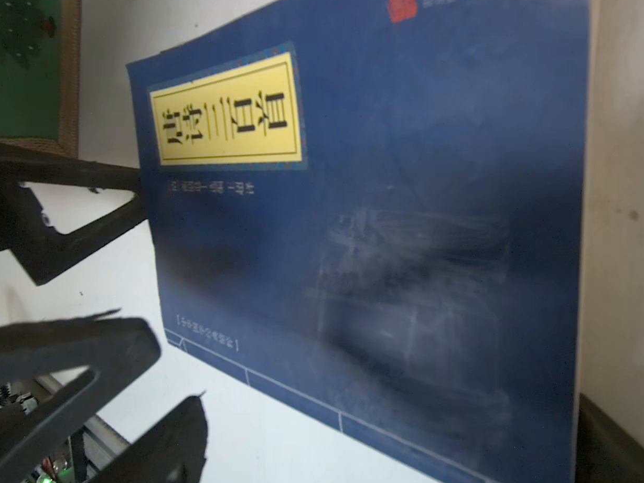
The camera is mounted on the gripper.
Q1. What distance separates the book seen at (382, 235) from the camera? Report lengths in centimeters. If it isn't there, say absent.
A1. 10.0cm

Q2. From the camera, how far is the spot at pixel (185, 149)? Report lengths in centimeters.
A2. 15.3cm

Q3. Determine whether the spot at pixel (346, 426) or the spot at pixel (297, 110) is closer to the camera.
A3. The spot at pixel (297, 110)

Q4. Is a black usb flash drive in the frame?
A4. No

